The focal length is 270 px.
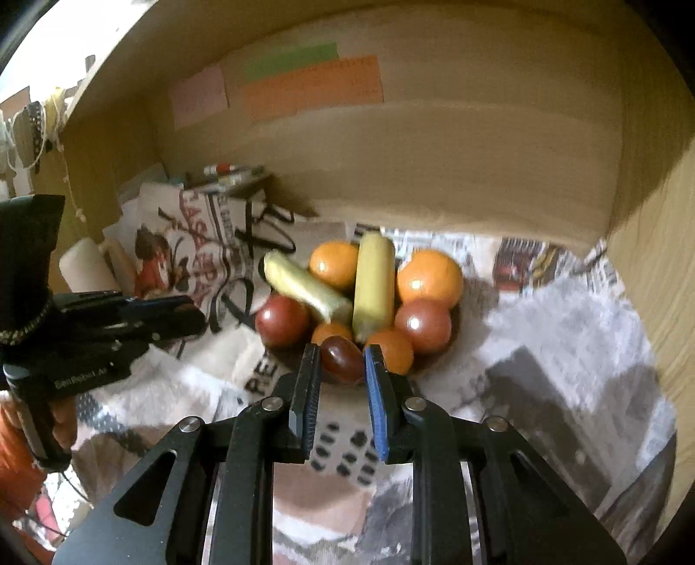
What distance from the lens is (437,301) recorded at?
202mm

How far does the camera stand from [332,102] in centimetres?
27.9

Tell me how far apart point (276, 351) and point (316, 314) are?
48 mm

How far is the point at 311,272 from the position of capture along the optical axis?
0.953 feet

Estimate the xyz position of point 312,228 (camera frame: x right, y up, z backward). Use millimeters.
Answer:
(-36, 78, -344)

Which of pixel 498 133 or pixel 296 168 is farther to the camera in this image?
pixel 296 168

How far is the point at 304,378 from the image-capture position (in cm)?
8.9

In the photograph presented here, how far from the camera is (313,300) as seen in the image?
0.240m

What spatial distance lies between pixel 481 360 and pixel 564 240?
0.733ft

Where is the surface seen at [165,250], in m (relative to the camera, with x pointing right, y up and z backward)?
(-0.270, 0.058, -0.349)

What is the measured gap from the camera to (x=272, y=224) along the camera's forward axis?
337 millimetres

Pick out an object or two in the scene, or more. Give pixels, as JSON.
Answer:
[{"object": "wooden side wall", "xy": [652, 261]}]

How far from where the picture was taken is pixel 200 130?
14.23 inches

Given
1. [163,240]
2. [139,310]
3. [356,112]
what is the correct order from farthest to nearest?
[163,240]
[356,112]
[139,310]

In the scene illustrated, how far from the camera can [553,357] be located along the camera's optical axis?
0.614ft

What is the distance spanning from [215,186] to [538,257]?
1.471 ft

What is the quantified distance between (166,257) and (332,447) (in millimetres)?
359

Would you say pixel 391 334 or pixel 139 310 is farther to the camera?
pixel 391 334
